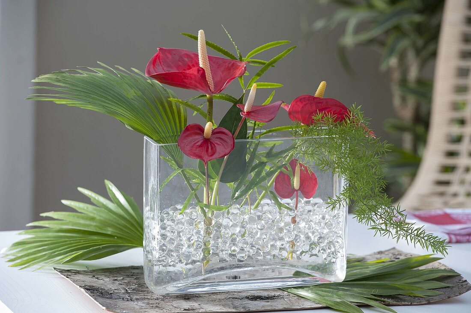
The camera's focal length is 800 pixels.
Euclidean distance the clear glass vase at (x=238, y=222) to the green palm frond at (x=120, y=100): 0.186 m.
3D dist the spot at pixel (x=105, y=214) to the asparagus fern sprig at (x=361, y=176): 0.391 m.
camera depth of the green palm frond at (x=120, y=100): 0.884 m.
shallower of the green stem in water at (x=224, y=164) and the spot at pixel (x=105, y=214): The green stem in water at (x=224, y=164).
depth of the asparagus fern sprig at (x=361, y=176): 0.894 m.
